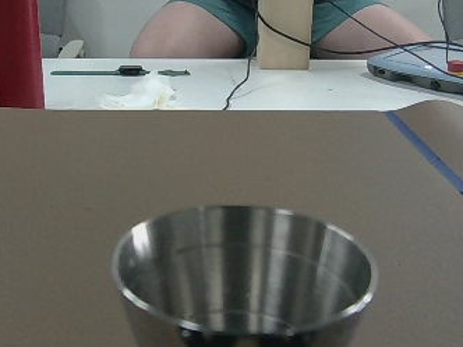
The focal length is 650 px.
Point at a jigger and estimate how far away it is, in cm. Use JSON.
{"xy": [244, 298], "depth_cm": 14.3}
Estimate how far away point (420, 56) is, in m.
1.205
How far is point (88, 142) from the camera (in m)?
0.564
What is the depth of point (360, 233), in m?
0.411
